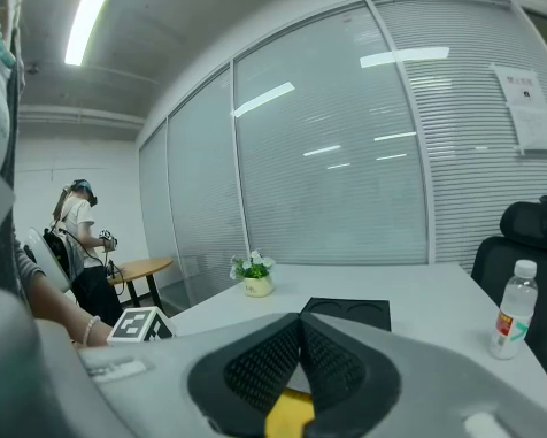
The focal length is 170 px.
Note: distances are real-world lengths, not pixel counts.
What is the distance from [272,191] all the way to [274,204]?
0.081 meters

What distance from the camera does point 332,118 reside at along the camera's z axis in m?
0.852

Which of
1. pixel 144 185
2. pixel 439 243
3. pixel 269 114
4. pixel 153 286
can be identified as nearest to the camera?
pixel 439 243

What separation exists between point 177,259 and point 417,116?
246.5cm

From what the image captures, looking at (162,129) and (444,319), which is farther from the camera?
(162,129)

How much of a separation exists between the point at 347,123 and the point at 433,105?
46.2 centimetres

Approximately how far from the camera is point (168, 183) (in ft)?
6.260

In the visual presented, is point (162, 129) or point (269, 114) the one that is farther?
point (162, 129)

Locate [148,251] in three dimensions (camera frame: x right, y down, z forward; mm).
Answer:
(-2039, 498, 2570)

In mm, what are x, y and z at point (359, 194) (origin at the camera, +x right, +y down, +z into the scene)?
(435, -128, 816)

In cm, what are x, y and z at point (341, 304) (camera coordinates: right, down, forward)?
(16.3, 21.0, 37.6)

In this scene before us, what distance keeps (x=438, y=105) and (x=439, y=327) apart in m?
0.963

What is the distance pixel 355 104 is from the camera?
0.772 m

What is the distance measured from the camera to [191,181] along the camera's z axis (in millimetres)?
1624

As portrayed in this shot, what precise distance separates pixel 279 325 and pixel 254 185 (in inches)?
45.03

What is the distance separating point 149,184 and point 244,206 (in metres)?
1.915

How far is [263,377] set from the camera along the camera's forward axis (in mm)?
71

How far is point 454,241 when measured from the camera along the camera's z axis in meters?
0.553

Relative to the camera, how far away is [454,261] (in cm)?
55.2

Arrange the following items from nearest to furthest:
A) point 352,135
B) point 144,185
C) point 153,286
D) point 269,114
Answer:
point 352,135, point 269,114, point 153,286, point 144,185

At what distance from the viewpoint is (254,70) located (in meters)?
1.123

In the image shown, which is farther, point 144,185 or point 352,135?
point 144,185

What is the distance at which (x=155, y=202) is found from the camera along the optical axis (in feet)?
7.168
